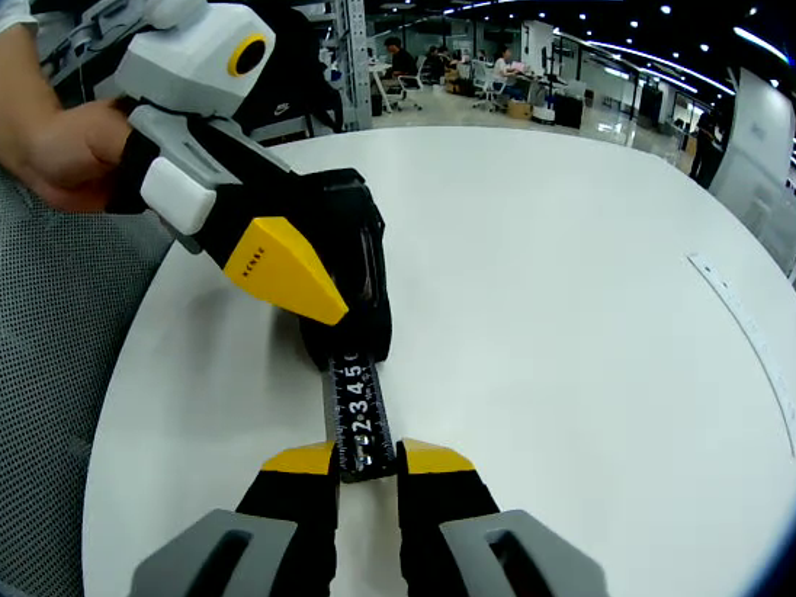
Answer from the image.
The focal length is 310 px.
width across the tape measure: 22 mm
